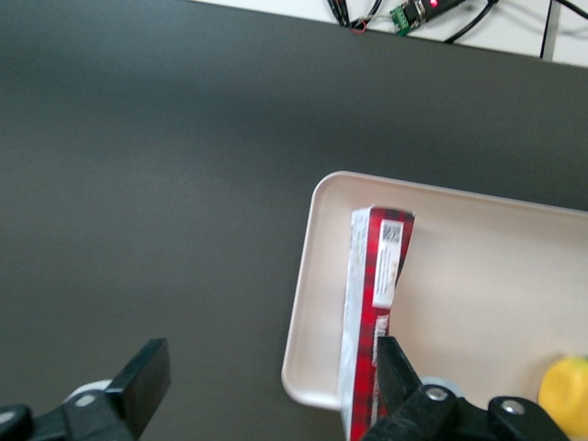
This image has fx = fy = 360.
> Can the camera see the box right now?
Yes
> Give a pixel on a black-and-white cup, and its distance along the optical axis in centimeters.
No black-and-white cup visible
